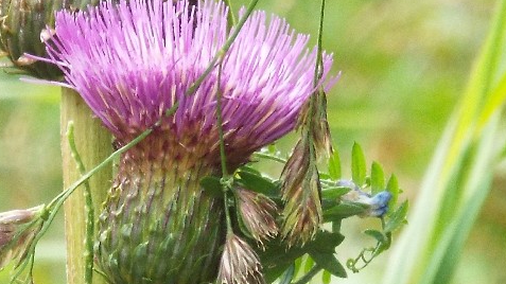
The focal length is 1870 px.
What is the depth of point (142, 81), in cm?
20.1
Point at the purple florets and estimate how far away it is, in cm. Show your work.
Position in the image: (173, 61)
Endpoints: (47, 46), (307, 98)
Apparent size = sqrt((307 - 47)^2 + (98 - 46)^2) = 265 px
True size: about 2.9 cm
Distance from the camera = focal length * true size / apparent size = 1870 * 2.9 / 265 = 20.5 cm
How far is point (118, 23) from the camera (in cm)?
20.3
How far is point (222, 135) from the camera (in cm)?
20.1
